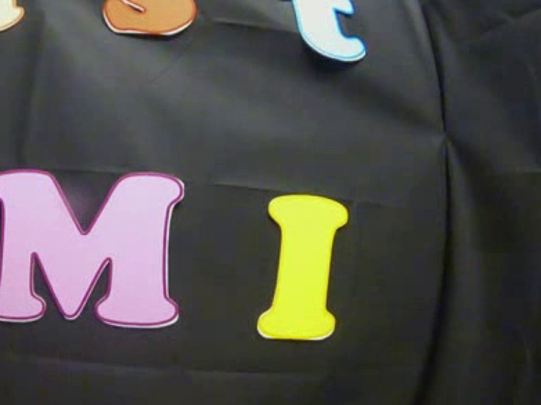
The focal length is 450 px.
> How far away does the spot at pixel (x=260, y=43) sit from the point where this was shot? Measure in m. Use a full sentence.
Measured from the camera, the spot at pixel (x=260, y=43) is 0.980 m away.
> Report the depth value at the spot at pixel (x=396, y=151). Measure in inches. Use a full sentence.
The depth of the spot at pixel (x=396, y=151) is 40.9 in.
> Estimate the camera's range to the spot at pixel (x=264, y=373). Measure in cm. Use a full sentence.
From the viewpoint of this photo, the spot at pixel (x=264, y=373) is 82.9 cm away.
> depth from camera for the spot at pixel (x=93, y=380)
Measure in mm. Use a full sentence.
The range from the camera to the spot at pixel (x=93, y=380) is 715 mm.
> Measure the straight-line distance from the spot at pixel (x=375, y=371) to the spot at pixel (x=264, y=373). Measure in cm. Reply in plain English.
Straight-line distance, the spot at pixel (x=375, y=371) to the spot at pixel (x=264, y=373): 26.3 cm.
